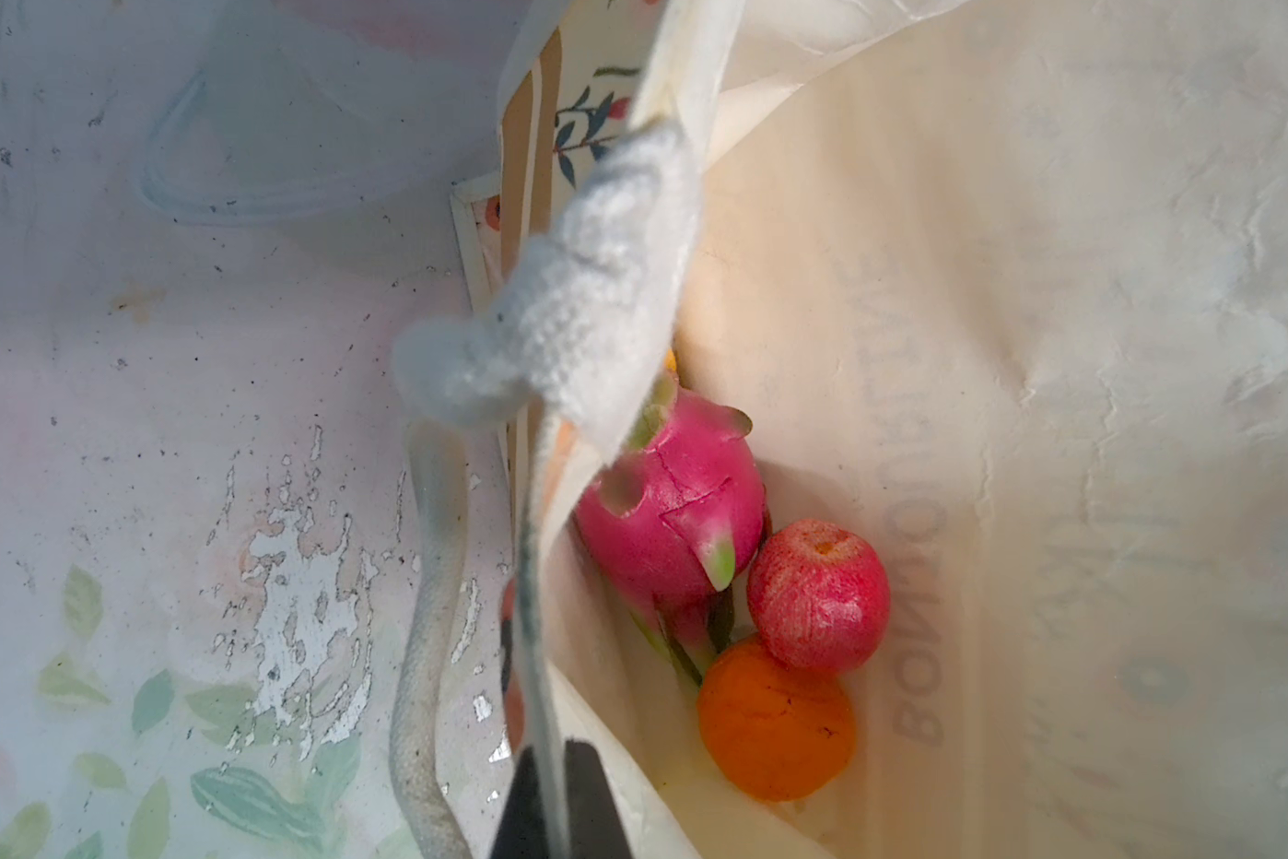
- Can you estimate how wide the red apple actually is, in mm? Tell me briefly.
- It measures about 57 mm.
- How far do you reckon the orange seen at x=777, y=713 is from the red apple seen at x=820, y=590, in mm? Tell me briefly.
- Straight line: 48 mm.
- Say the depth of the orange. [mm] Tell me briefly.
- 244 mm, roughly.
